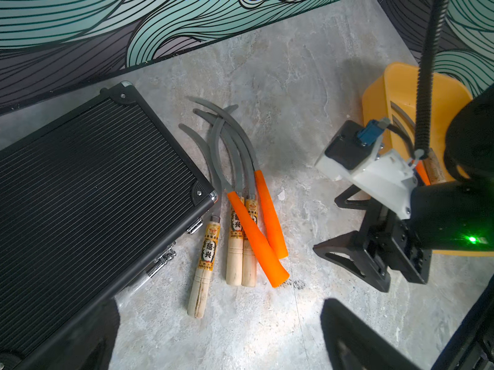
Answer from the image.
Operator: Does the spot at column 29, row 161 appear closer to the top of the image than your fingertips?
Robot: Yes
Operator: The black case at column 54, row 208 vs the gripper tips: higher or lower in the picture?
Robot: Higher
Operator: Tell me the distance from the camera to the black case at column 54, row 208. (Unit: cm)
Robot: 23.9 centimetres
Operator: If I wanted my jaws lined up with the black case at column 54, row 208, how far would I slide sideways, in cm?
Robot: Left 18.9 centimetres
